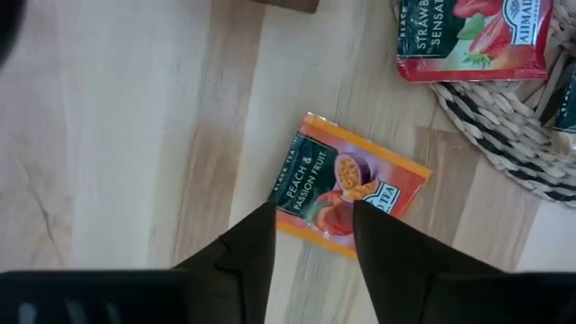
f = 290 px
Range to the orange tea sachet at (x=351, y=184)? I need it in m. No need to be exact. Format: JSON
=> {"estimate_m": 0.16}
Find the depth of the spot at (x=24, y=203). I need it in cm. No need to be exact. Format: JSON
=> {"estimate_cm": 16}
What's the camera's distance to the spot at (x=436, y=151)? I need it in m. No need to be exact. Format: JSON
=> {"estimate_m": 0.16}
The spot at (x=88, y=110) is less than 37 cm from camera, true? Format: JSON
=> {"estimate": true}
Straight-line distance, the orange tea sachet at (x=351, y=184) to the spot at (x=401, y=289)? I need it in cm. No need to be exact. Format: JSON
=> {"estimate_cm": 9}
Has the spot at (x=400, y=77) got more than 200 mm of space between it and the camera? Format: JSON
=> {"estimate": false}
